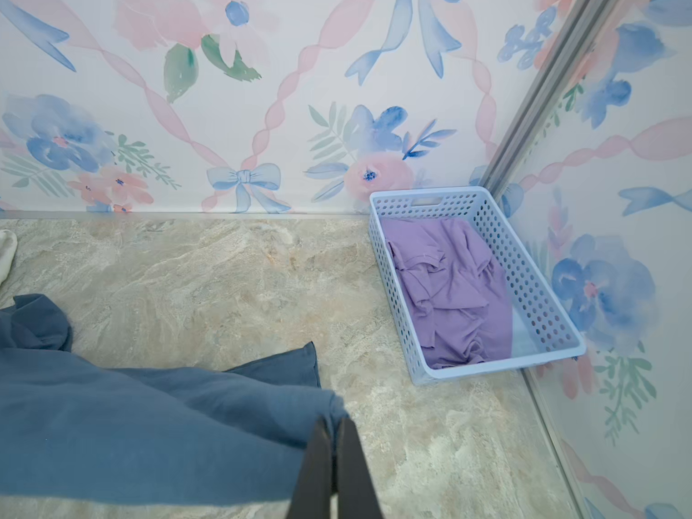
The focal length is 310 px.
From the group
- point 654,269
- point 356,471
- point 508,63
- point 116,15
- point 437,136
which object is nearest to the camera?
point 356,471

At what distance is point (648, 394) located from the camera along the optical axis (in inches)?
14.58

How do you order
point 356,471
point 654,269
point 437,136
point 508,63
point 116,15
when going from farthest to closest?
point 437,136, point 508,63, point 116,15, point 654,269, point 356,471

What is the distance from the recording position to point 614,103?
1.344 feet

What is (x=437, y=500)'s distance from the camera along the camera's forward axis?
1.298 feet

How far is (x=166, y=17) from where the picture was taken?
1.370 ft

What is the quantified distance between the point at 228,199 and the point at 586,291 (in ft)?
2.131

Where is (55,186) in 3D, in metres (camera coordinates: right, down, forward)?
(-0.562, -0.132, 0.580)

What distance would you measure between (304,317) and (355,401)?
15.1cm

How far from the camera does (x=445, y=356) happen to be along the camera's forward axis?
0.491m

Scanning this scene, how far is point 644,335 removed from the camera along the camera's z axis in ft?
1.230

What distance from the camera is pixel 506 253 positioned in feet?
1.925

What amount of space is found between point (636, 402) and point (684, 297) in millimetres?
136

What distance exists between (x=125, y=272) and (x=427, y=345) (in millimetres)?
540

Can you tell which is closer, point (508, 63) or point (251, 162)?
point (508, 63)

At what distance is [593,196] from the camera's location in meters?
0.440

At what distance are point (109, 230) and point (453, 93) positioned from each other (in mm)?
682

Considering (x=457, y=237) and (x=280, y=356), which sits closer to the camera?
(x=280, y=356)

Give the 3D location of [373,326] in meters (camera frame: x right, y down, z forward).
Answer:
(0.046, 0.108, 0.528)

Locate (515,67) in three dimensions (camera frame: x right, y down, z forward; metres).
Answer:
(0.275, -0.290, 0.502)

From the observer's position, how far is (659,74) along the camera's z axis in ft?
1.175

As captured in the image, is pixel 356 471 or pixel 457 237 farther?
pixel 457 237

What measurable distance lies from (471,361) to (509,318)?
14.4 centimetres
